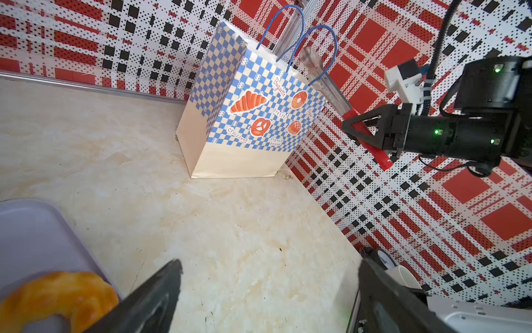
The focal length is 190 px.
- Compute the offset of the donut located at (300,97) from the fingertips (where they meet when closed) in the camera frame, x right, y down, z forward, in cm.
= (6.8, -18.8, 32.0)
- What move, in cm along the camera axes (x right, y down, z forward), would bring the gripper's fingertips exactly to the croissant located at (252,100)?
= (-3.3, -16.7, 26.8)
